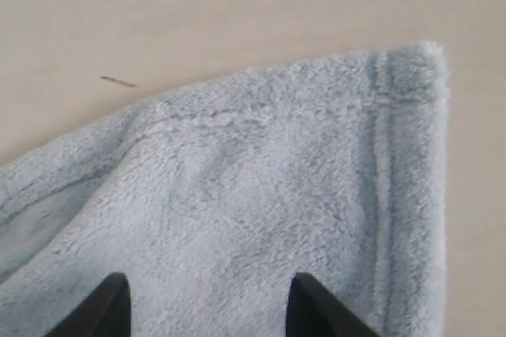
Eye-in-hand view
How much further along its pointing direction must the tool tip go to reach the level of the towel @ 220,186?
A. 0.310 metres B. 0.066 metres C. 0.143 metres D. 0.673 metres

B

